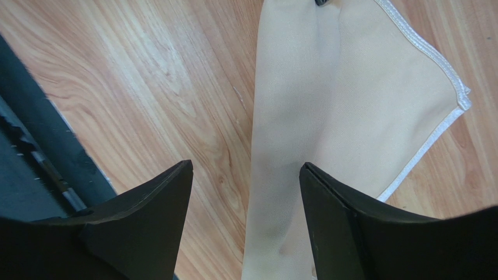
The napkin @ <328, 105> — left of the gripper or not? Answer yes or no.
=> No.
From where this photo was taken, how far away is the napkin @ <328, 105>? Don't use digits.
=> Nineteen centimetres.
